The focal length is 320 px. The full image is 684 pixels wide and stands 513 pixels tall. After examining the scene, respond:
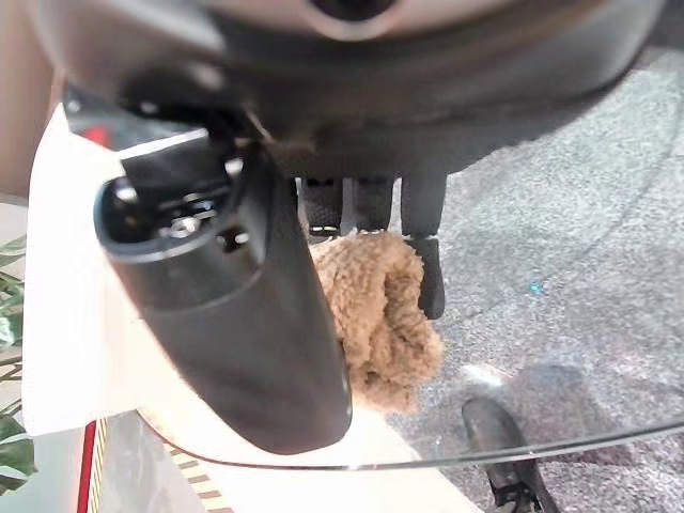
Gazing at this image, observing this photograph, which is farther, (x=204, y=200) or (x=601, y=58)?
(x=204, y=200)

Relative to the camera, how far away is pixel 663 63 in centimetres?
44.5

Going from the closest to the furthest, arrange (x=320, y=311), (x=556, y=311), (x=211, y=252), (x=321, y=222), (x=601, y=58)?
(x=601, y=58)
(x=211, y=252)
(x=320, y=311)
(x=321, y=222)
(x=556, y=311)

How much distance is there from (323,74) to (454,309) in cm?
58.1

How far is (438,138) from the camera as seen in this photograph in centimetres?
6.2

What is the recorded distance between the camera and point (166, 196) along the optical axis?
0.07m

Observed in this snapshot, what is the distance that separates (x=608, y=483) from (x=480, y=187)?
46.5 cm

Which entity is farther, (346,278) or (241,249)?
(346,278)

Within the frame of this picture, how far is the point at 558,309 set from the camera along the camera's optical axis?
1.621ft

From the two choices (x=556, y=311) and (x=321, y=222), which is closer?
(x=321, y=222)

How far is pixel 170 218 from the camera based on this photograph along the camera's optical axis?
0.07m

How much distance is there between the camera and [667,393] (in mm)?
412

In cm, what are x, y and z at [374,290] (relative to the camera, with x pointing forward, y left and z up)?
(11.1, -1.1, -0.8)

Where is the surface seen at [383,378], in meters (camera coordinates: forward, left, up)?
(0.115, -0.015, -0.040)

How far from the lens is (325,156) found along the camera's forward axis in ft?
0.24

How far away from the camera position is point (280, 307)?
8.3 cm

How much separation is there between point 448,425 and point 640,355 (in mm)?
290

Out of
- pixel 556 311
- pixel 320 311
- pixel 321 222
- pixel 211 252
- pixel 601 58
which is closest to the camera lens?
pixel 601 58

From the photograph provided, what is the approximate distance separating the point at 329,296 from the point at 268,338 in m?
0.03

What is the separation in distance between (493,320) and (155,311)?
0.57 metres

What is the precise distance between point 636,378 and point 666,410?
47 millimetres

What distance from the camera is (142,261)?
0.06 m

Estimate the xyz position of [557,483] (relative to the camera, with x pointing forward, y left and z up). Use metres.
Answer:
(0.467, -0.313, -0.316)
